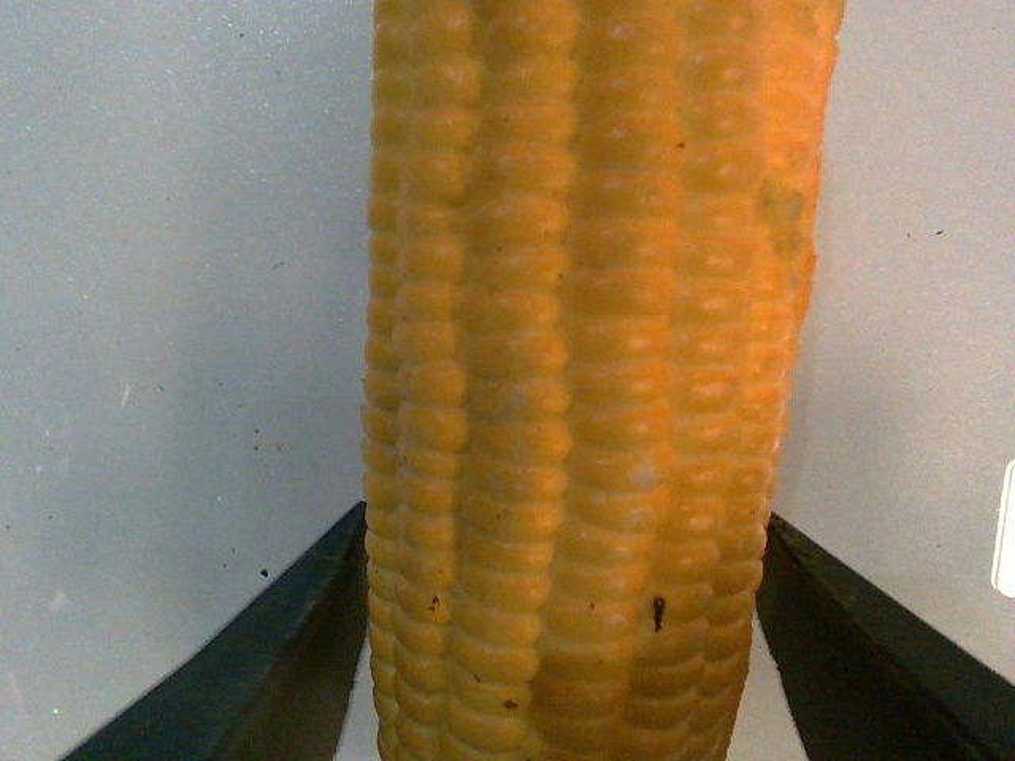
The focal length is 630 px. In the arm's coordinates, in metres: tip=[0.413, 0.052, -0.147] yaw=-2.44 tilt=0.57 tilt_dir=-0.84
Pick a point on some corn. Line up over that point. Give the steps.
Corn: pixel (589, 382)
Spot straight below the gripper: (557, 529)
Gap right in the picture ≈ -0.001 m
Gap up in the picture ≈ 0.020 m
Picture right, in the arm's axes = (cos(yaw), sin(yaw)) = (cos(-2.44), sin(-2.44)) = (-0.764, -0.645)
Picture up, in the arm's axes = (-sin(yaw), cos(yaw)) = (0.645, -0.764)
Move = gap right · picture right + gap up · picture up = -0.001 · (-0.764, -0.645) + 0.020 · (0.645, -0.764) = (0.014, -0.015) m
Target = tip + move = (0.413, 0.052) + (0.014, -0.015) = (0.427, 0.037) m
Length of the move = √(0.014² + (-0.015)²) = 0.021 m
Lined up already (within 0.02 m)? 0.021 ≥ 0.02, so no
